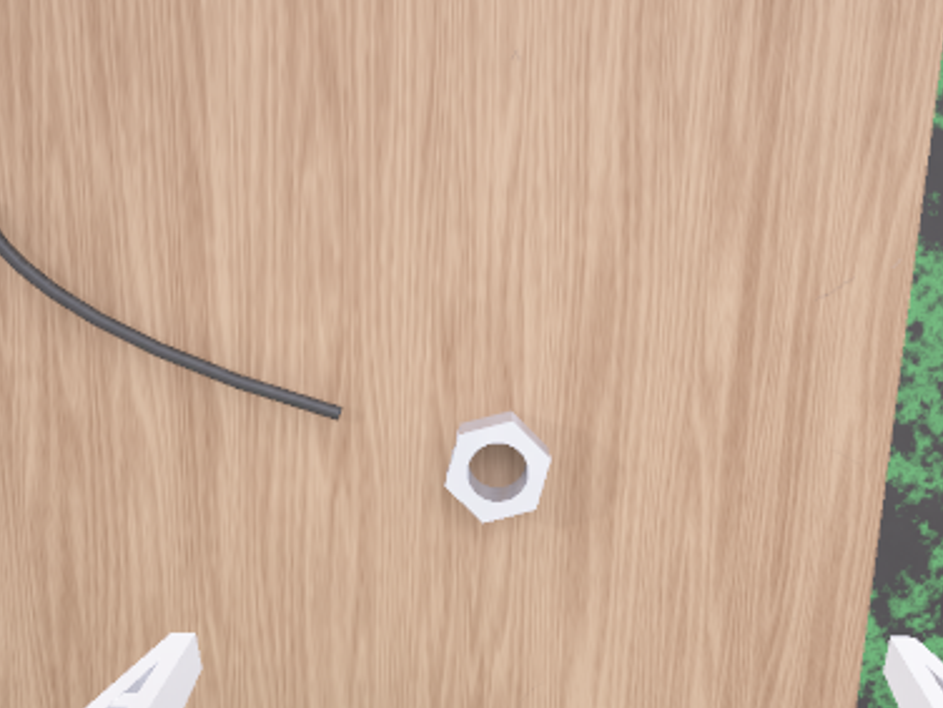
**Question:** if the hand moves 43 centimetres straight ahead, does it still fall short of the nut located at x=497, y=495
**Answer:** no

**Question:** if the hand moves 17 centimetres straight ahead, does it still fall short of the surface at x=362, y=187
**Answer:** yes

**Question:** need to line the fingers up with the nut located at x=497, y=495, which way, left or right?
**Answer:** The answer is left.

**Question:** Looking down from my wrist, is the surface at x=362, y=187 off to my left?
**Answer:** yes

